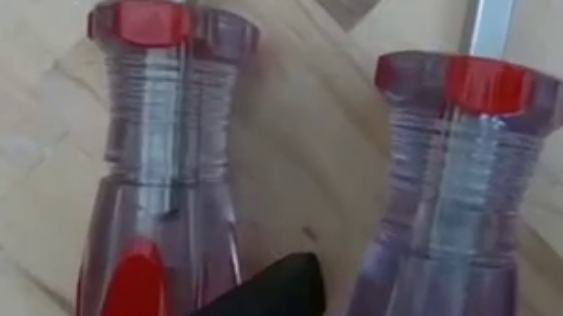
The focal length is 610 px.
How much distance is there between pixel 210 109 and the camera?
9.1cm

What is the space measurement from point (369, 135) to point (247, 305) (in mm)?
36

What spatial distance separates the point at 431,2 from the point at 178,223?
0.054 metres

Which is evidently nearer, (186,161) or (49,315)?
(186,161)

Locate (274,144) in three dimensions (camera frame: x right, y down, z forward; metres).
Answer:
(-0.001, -0.002, 0.104)

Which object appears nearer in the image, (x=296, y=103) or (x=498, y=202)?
(x=498, y=202)

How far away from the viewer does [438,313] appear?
8.0 centimetres

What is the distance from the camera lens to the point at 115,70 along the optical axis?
0.090m

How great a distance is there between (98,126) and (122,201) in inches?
0.84

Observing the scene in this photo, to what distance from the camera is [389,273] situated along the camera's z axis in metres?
0.083

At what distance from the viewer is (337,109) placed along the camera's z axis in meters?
0.102

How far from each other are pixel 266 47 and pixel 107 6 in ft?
0.085

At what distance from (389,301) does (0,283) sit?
6.7 cm

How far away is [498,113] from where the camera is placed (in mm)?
73

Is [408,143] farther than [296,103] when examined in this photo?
No

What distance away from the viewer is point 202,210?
0.295ft

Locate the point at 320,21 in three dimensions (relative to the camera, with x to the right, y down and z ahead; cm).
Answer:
(0.7, -2.3, 10.2)

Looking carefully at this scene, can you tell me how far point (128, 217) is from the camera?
0.090 meters

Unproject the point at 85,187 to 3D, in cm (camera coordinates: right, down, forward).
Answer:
(-3.2, 0.5, 10.8)

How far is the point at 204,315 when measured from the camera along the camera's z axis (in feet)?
0.262
